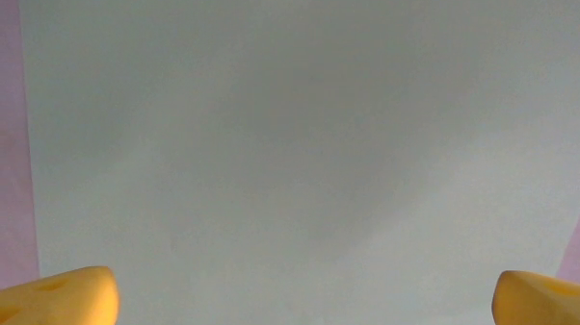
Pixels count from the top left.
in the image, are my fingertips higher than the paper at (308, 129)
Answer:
no
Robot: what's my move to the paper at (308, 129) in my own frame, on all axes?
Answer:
0.001 m to the right, 0.023 m up, 0.047 m forward
